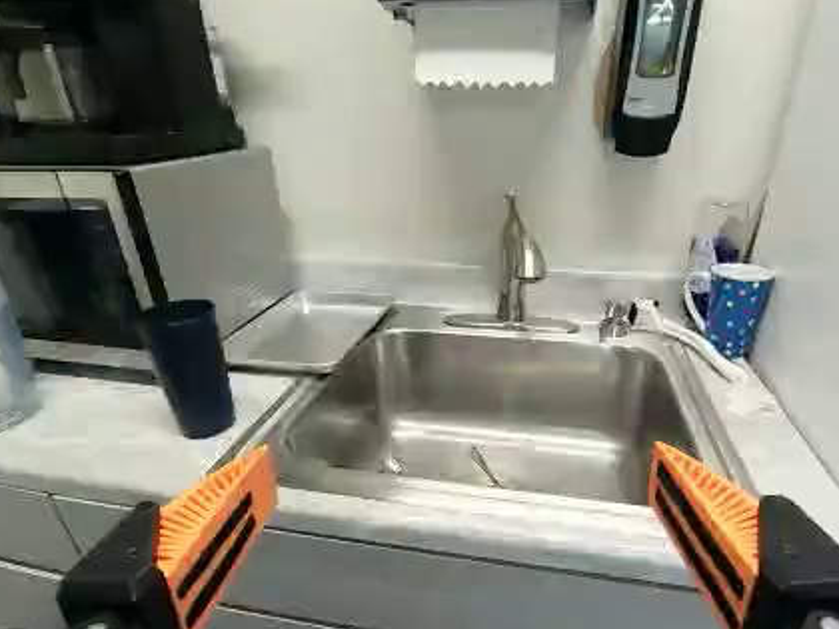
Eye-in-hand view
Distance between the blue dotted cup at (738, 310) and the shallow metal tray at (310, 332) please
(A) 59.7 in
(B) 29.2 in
(B) 29.2 in
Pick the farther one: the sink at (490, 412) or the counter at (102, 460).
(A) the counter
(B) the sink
(B) the sink
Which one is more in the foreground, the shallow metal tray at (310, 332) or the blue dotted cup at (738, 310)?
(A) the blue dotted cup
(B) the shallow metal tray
(A) the blue dotted cup
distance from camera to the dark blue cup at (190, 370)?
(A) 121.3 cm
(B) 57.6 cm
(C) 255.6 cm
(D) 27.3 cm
(B) 57.6 cm
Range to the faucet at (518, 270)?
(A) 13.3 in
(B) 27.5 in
(B) 27.5 in
